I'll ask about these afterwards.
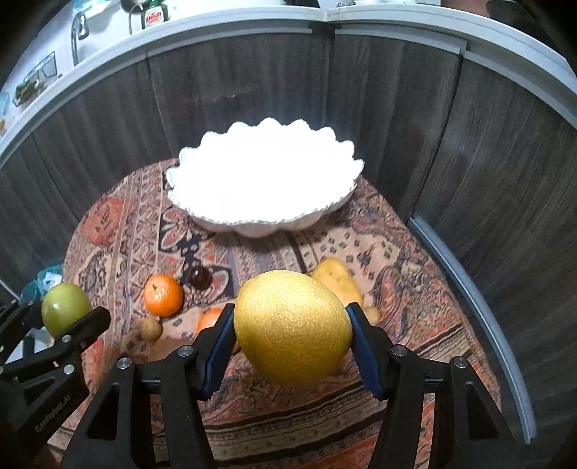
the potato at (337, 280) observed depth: 8.2 inches
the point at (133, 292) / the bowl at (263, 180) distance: 10.4 inches
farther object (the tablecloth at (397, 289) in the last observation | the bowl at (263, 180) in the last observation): The bowl
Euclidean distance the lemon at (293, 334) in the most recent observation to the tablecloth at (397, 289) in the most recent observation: 6.9 inches
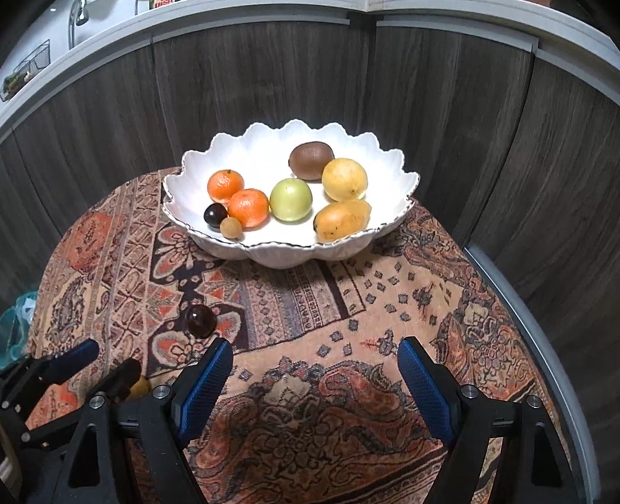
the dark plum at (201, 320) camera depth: 7.2 inches
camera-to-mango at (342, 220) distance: 8.6 inches
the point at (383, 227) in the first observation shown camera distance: 11.1 inches
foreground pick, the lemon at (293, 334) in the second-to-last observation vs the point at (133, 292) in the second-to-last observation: The lemon at (293, 334) in the second-to-last observation
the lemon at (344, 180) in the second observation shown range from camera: 10.7 inches
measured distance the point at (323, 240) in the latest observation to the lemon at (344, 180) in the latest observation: 3.4 inches
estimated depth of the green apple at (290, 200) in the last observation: 10.1 inches
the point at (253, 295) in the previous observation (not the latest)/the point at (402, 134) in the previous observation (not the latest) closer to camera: The point at (253, 295) in the previous observation (not the latest)
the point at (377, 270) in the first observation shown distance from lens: 9.3 inches
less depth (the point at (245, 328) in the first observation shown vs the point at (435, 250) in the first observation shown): The point at (245, 328) in the first observation shown
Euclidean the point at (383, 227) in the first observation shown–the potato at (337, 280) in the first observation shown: 4.8 inches
